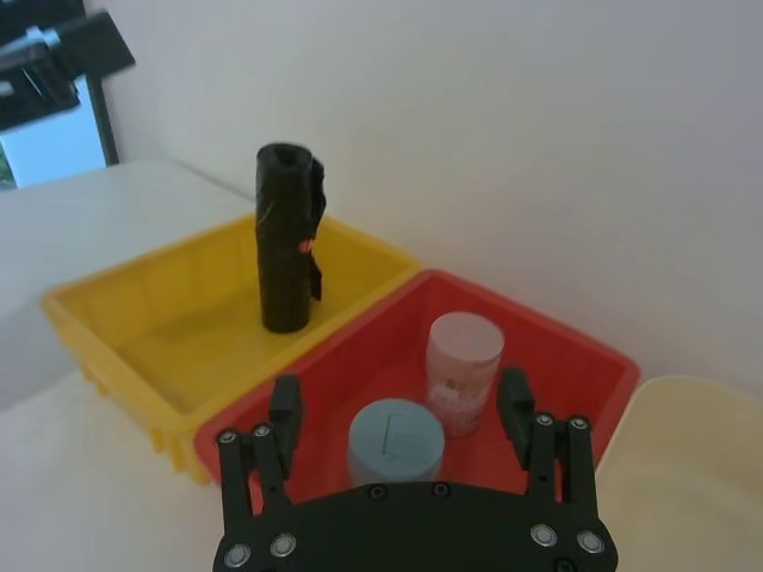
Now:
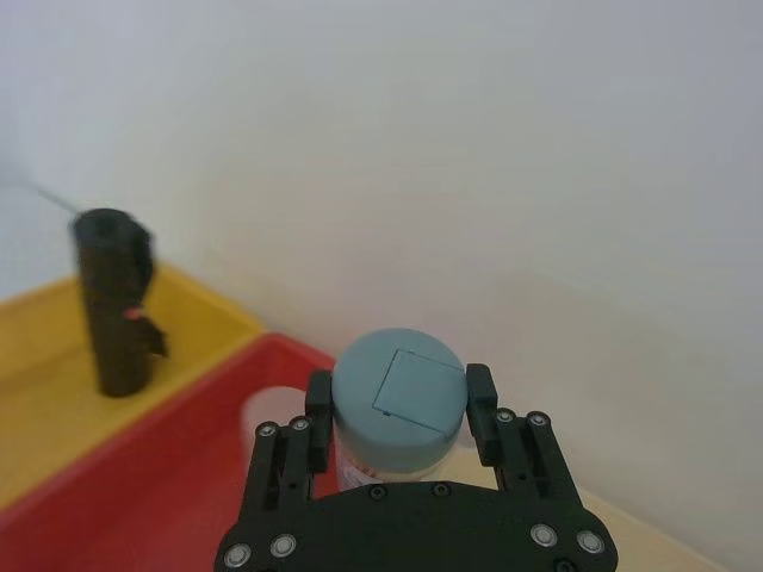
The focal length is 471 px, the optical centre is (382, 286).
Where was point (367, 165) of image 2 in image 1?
[535, 89]
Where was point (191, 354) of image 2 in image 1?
[342, 298]
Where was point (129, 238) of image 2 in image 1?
[309, 168]
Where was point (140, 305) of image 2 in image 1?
[313, 237]
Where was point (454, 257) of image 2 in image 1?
[633, 181]
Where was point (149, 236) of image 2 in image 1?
[322, 171]
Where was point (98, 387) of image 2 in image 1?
[266, 324]
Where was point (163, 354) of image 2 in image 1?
[318, 296]
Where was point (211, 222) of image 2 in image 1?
[353, 173]
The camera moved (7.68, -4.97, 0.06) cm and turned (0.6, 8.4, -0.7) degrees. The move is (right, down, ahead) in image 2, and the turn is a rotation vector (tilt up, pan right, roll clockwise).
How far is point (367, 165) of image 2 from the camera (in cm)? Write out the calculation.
Same point in image 1: (535, 89)
Lens distortion: small
Without the rotation = (535, 89) rotated by (-0.6, -8.4, 0.7) degrees = (463, 103)
Disparity in x = 463 - 367 = 96 px
Pixels from centre = 463 - 382 = 81 px
Depth = (focal length × move right - pixels from centre × move ahead) / disparity = (471 × 7.68 - 81 × 0.06) / 96 = (3617.28 - 4.86) / 96 = 3612.42 / 96 = 37.6 cm
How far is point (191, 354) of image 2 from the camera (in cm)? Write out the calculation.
Same point in image 1: (342, 298)
Lens distortion: small
Without the rotation = (342, 298) rotated by (-0.6, -8.4, 0.7) degrees = (271, 302)
Disparity in x = 271 - 191 = 80 px
Pixels from centre = 271 - 382 = -111 px
Depth = (focal length × move right - pixels from centre × move ahead) / disparity = (471 × 7.68 - (-111) × 0.06) / 80 = (3617.28 - (-6.66)) / 80 = 3623.94 / 80 = 45.3 cm
